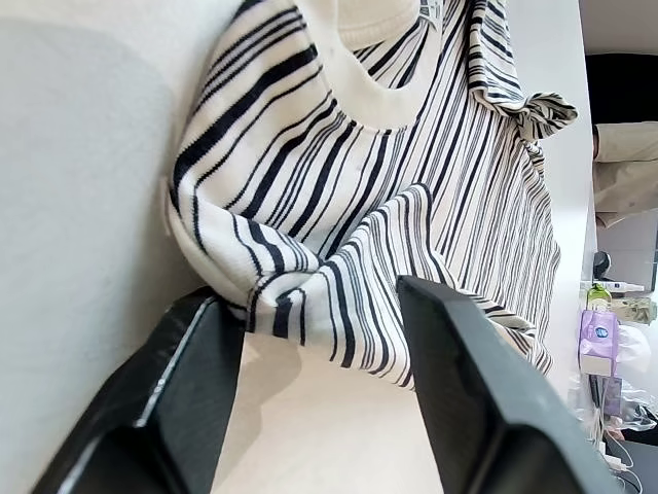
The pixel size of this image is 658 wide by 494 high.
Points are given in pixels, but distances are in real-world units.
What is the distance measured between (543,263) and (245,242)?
1.354 ft

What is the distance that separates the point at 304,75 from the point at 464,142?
0.148 metres

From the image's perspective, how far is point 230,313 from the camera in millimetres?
79

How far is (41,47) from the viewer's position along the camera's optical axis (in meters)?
0.061

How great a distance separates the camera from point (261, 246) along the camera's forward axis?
0.269 feet

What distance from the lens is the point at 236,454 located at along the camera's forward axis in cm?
10.4

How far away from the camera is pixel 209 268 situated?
76mm

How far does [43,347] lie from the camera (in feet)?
0.213

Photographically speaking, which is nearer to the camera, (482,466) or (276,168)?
(482,466)

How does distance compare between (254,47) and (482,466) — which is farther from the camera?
(254,47)

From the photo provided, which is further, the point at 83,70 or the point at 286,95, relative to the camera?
the point at 286,95

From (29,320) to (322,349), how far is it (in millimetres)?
69

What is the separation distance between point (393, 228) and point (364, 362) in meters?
0.061

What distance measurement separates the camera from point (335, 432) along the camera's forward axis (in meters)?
0.140

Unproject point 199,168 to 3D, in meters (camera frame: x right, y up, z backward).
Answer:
(-0.031, 0.024, -0.077)

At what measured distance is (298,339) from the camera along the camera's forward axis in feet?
0.281

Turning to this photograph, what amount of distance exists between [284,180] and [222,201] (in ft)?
0.080

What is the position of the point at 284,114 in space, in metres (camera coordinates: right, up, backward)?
(-0.013, 0.045, -0.093)

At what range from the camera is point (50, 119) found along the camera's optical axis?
63 millimetres

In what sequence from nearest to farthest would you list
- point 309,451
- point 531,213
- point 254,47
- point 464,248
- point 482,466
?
point 482,466
point 254,47
point 309,451
point 464,248
point 531,213

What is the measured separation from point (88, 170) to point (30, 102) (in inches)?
0.61

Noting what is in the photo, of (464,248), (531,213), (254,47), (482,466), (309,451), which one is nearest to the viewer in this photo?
(482,466)

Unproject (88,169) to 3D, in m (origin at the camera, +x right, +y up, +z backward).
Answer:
(-0.052, 0.021, -0.068)
